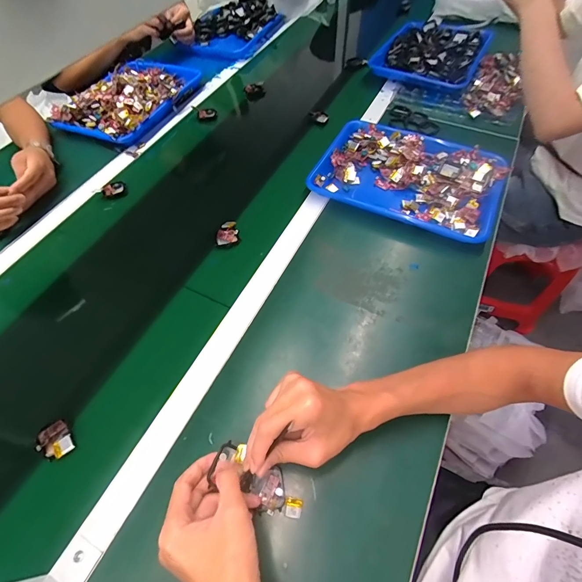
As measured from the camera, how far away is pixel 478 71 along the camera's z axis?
0.85 metres

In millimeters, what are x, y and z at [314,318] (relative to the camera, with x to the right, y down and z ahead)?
(35, 42, 512)

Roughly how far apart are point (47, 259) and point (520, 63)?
3.751 ft

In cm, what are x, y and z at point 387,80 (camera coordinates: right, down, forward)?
(24.2, -53.1, 85.0)

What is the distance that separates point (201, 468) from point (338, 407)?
0.16 m

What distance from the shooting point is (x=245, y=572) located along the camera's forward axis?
28.1 centimetres

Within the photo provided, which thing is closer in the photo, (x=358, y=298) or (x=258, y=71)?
(x=358, y=298)

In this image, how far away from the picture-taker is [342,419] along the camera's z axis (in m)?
0.34

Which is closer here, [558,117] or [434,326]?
[434,326]

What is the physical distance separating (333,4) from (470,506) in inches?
59.81

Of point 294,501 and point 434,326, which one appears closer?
point 294,501

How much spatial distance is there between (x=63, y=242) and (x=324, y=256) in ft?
1.63

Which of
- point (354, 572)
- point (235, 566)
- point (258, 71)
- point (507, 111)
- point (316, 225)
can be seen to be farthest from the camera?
point (258, 71)

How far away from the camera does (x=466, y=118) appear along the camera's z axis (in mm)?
763

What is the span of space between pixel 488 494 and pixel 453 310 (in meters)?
0.27

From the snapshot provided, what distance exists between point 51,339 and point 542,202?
4.106ft

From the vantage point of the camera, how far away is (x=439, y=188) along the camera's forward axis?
62.7 cm

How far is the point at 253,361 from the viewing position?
48.6cm

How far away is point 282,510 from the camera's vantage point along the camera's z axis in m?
0.38

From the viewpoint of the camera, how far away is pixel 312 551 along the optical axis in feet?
1.17

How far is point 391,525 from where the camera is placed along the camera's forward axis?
0.37 metres

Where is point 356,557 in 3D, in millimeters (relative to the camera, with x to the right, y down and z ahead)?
(69, 279, 354)

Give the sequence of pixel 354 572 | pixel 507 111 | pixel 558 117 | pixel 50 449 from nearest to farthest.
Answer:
pixel 354 572
pixel 50 449
pixel 558 117
pixel 507 111
